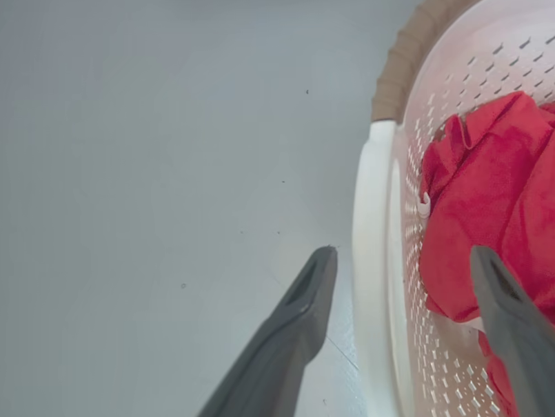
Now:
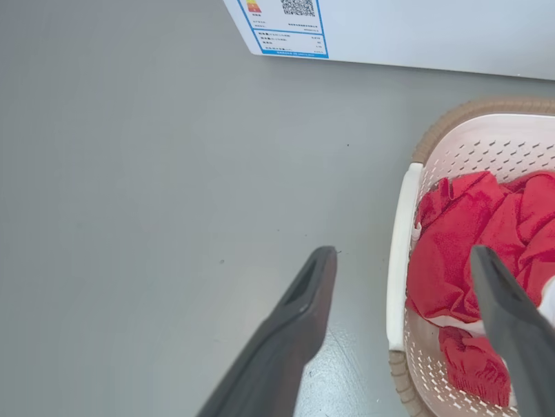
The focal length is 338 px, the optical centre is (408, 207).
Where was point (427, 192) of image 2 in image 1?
[431, 144]
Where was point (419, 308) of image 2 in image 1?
[445, 310]
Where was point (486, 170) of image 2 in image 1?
[517, 91]
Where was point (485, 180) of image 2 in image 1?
[518, 107]
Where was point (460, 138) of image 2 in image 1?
[467, 46]
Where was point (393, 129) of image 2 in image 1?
[365, 51]
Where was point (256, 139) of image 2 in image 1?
[177, 110]
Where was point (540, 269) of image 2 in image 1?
out of view
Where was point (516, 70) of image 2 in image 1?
out of view
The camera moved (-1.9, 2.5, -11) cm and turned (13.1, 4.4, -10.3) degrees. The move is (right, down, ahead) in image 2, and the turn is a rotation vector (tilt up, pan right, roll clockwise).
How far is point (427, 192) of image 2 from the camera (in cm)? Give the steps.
Same point in image 1: (431, 144)
Lens distortion: small
Corrected for the turn = (431, 144) rotated by (-13.1, -4.4, 10.3) degrees = (409, 224)
Parallax in y = 224 − 192 = 32 px
Pixels from centre = 224 − 207 = 17 px
Depth = (focal length × move down − pixels from centre × move ahead) ÷ parallax = (338 × 2.5 − 17 × (-11)) ÷ 32 = (845 − (-187)) ÷ 32 = 1032 ÷ 32 = 32.2 cm
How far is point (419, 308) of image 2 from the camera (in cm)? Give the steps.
Same point in image 1: (445, 310)
Lens distortion: small
Corrected for the turn = (445, 310) rotated by (-13.1, -4.4, 10.3) degrees = (393, 405)
Parallax in y = 405 − 308 = 97 px
Pixels from centre = 405 − 207 = 198 px
Depth = (focal length × move down − pixels from centre × move ahead) ÷ parallax = (338 × 2.5 − 198 × (-11)) ÷ 97 = (845 − (-2178)) ÷ 97 = 3023 ÷ 97 = 31.2 cm
